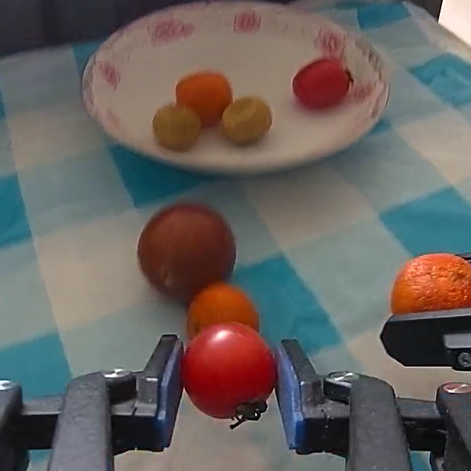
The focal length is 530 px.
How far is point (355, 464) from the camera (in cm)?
7.3
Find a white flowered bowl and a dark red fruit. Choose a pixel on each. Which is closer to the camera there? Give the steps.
White flowered bowl: at (355, 134), depth ≈ 26.4 cm
Dark red fruit: at (186, 250), depth ≈ 21.4 cm
Depths: 21.4 < 26.4
Closer: dark red fruit
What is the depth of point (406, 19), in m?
0.400
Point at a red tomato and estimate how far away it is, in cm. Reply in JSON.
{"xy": [229, 369], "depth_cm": 13.4}
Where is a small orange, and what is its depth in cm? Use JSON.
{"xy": [222, 306], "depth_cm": 20.1}
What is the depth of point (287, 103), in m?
0.324
